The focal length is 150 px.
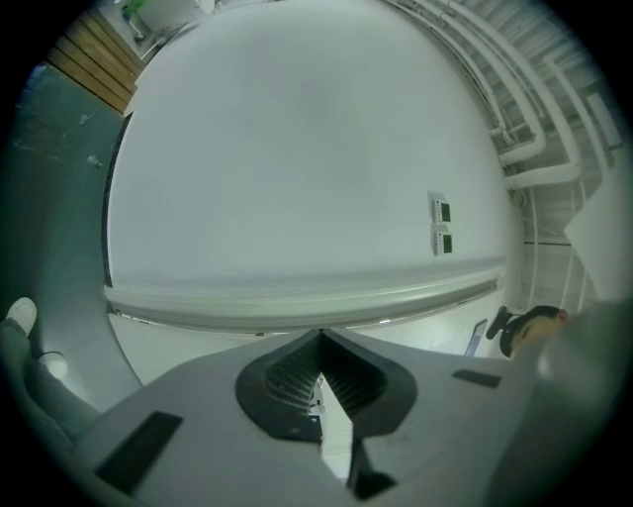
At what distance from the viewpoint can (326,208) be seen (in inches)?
15.24

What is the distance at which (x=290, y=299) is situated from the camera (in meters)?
0.377

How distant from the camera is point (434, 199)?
42.2cm

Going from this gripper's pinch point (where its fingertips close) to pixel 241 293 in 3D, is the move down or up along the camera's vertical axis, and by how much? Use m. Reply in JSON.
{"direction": "down", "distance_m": 0.050}

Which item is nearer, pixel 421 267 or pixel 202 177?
pixel 202 177

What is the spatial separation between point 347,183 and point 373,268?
25.2cm

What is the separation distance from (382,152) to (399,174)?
0.090 meters

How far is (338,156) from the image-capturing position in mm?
381

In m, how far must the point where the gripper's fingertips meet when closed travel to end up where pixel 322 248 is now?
0.291

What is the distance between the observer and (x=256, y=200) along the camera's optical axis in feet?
1.202

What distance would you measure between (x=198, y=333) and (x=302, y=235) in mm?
420

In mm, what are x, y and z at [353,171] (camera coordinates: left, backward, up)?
(-100, -388, 240)

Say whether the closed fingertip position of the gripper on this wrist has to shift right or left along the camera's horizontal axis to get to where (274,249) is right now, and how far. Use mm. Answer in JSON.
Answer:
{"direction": "left", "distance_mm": 123}

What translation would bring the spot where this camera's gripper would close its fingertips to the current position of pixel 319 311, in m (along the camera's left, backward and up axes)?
(0.004, -0.277, -0.098)

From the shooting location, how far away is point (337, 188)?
38.7 cm

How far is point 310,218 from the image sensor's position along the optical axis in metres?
0.384

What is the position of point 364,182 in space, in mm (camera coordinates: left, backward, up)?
(-132, -394, 210)

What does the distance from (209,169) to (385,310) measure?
669 millimetres

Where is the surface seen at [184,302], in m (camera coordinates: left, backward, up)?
(0.397, -0.342, -0.140)

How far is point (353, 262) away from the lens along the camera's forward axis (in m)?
0.403

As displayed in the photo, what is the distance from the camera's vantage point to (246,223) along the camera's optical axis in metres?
0.367

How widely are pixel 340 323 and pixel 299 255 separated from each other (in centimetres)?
21.8

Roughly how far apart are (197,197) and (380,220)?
21.17 inches
